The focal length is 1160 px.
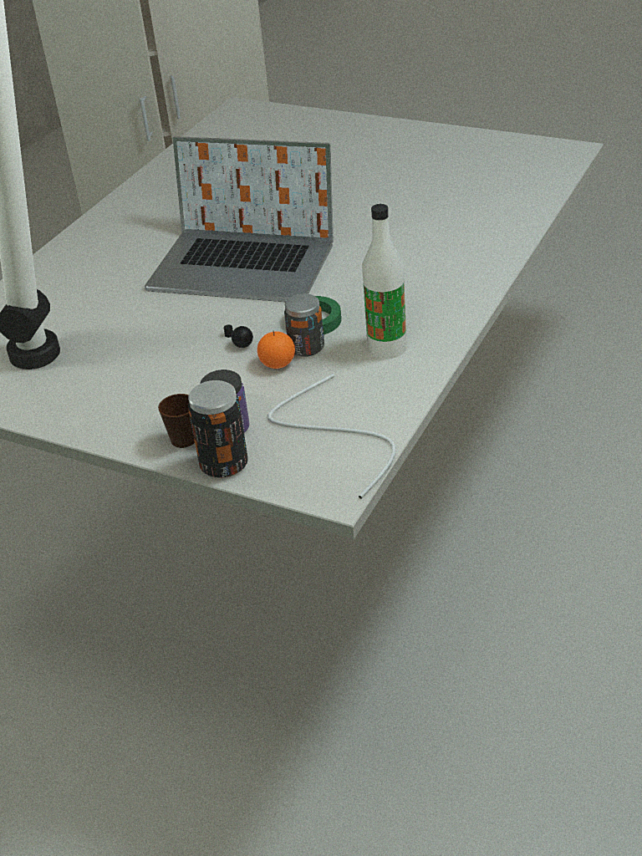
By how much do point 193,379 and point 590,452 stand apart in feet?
4.148

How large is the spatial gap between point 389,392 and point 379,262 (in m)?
0.238

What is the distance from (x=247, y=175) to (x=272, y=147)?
8.9cm

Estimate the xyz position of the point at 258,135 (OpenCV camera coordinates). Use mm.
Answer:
(-164, -770, 3047)

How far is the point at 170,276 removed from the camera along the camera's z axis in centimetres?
249.1

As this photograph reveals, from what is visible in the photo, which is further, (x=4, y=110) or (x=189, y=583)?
(x=189, y=583)

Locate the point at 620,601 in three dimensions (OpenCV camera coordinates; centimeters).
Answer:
(67.8, 39.2, 262.2)

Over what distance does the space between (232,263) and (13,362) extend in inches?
20.68

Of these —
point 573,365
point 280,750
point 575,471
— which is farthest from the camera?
point 573,365

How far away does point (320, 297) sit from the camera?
235.4 cm

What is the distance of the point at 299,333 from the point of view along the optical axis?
7.205 ft

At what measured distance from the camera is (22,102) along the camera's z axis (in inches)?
186.37

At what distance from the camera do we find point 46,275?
8.401 feet

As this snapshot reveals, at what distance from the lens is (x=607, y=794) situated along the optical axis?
88.22 inches

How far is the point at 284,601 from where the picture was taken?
270.4 centimetres

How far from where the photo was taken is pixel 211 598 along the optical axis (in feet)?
8.961
